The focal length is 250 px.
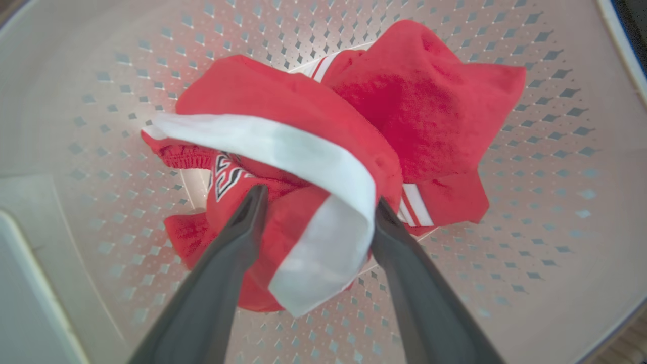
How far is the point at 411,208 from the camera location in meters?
0.184

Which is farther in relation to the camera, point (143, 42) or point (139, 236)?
point (139, 236)

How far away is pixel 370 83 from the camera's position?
0.433 feet

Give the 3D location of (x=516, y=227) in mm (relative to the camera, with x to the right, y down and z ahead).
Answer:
(136, 37, 170)

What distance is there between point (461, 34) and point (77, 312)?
0.271 metres

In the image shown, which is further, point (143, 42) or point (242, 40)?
point (242, 40)

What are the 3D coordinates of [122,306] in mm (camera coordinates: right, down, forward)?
(-94, 61, 111)

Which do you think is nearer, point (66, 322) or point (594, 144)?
point (66, 322)

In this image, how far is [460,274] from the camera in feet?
0.551

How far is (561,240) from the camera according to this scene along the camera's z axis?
0.461ft

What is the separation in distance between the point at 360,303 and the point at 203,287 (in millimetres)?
145

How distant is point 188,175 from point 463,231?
225mm

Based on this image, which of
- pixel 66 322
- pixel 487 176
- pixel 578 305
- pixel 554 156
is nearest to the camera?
pixel 66 322

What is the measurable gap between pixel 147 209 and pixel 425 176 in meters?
0.169

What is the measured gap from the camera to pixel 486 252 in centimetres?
17.1

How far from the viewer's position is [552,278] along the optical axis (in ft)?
0.423

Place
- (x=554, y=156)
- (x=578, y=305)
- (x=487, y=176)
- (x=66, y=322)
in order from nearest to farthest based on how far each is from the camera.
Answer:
(x=66, y=322) < (x=578, y=305) < (x=554, y=156) < (x=487, y=176)

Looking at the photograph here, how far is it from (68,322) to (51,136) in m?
0.077

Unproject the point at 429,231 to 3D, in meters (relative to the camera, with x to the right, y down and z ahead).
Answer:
(0.095, 0.050, 0.219)

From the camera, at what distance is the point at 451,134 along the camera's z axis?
0.117 metres

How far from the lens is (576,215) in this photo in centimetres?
14.2

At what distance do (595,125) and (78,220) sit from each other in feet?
0.902

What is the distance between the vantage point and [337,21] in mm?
176
